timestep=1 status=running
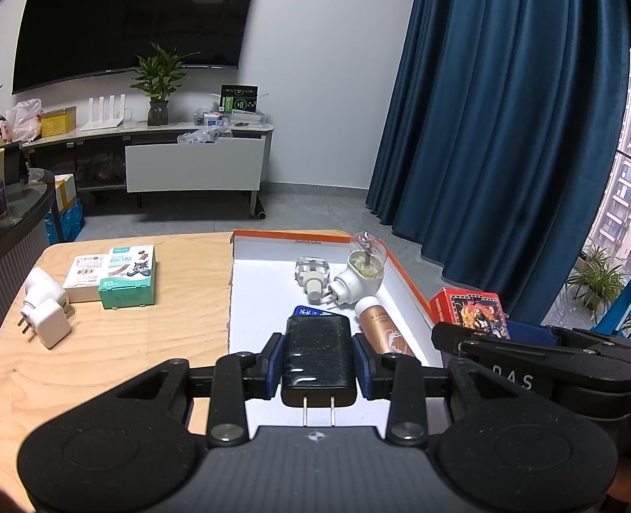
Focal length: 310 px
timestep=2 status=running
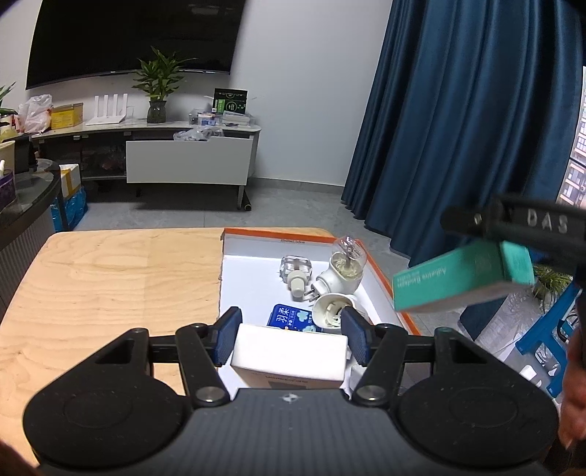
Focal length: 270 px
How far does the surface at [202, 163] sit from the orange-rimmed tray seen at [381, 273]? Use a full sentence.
The orange-rimmed tray seen at [381, 273] and the surface at [202, 163] sit about 106.7 cm from each other.
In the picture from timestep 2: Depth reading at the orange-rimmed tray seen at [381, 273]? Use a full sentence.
The distance from the camera to the orange-rimmed tray seen at [381, 273] is 40.4 cm.
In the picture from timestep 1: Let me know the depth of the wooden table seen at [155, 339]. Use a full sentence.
Seen from the camera, the wooden table seen at [155, 339] lies at a depth of 29.5 cm.
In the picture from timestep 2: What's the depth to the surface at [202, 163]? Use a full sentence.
The range from the camera to the surface at [202, 163] is 119.5 cm.
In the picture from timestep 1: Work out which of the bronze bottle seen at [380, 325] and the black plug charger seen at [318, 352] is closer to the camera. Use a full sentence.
Between the bronze bottle seen at [380, 325] and the black plug charger seen at [318, 352], the lens is nearest to the black plug charger.
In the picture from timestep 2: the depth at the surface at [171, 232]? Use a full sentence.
Looking through the camera, the surface at [171, 232] is about 47.1 cm away.
